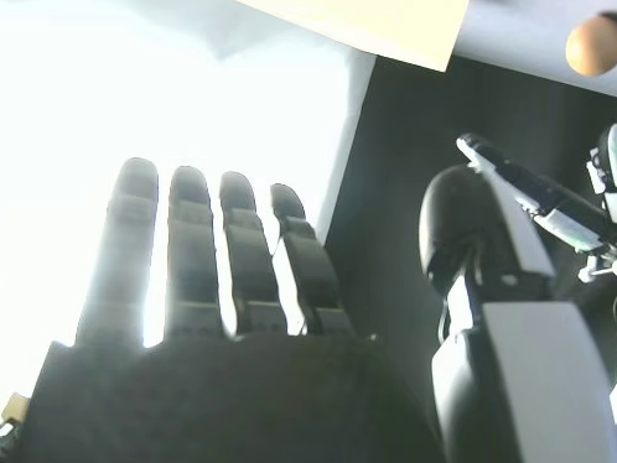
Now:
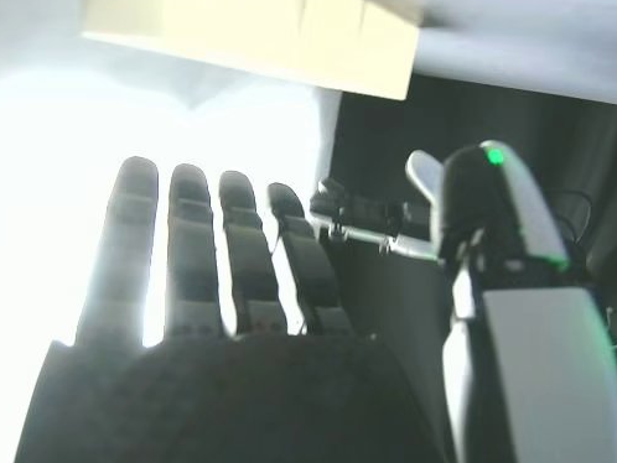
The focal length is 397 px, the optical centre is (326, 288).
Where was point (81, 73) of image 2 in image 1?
[113, 6]
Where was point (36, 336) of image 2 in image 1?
[43, 274]
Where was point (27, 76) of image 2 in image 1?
[58, 2]
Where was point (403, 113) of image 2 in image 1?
[434, 92]
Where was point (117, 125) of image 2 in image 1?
[144, 66]
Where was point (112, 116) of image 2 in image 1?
[140, 57]
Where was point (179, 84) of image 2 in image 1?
[211, 32]
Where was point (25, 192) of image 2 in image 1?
[44, 125]
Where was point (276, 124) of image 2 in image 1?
[305, 87]
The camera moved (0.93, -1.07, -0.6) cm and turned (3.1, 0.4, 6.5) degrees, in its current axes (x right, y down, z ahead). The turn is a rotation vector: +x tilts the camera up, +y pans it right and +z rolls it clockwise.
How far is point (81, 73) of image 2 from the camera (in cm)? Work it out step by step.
In image 1: (113, 6)
Lens distortion: too large to triangulate
Depth ≈ 37.1 cm
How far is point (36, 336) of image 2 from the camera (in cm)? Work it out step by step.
In image 1: (43, 274)
Lens distortion: too large to triangulate
Depth ≈ 43.9 cm
